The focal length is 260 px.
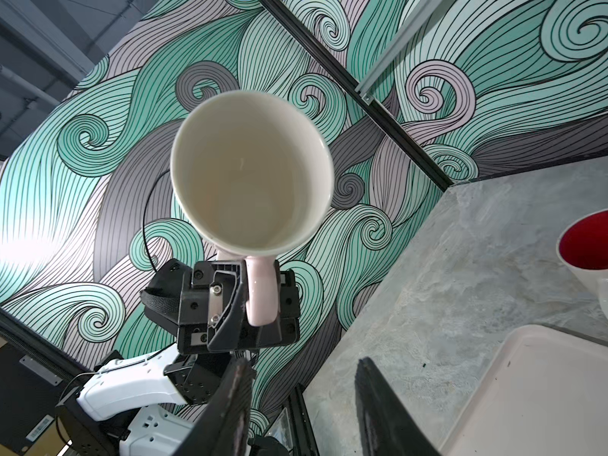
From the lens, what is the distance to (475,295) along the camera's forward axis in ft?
1.53

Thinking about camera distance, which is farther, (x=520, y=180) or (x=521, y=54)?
(x=520, y=180)

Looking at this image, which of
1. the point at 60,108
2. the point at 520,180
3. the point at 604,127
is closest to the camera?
the point at 604,127

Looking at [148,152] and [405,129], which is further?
[405,129]

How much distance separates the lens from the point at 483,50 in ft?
1.58

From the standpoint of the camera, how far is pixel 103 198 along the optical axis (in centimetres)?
66.4

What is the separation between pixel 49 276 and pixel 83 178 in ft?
0.80

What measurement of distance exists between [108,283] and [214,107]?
0.74 meters

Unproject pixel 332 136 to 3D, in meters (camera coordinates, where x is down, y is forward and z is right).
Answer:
(-0.259, 0.774, 0.088)

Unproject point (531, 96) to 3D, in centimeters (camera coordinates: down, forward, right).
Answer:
(-23.4, 48.4, 43.0)

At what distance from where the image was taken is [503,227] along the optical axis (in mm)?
517

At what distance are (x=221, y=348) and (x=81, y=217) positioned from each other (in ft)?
2.29

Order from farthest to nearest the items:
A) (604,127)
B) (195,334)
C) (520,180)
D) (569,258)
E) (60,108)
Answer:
(60,108)
(520,180)
(604,127)
(569,258)
(195,334)

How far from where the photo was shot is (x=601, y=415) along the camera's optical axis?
10.07 inches

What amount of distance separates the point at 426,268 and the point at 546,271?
24.8cm

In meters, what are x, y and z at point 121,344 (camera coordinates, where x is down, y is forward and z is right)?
(0.285, 0.674, -0.481)

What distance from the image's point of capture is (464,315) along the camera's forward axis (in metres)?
0.46

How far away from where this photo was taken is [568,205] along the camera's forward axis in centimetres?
43.3

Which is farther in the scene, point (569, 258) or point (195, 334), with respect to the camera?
point (569, 258)

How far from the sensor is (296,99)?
756 mm

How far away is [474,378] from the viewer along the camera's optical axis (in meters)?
0.38

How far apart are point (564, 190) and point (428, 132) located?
0.35m

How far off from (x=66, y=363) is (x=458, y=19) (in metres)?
1.12
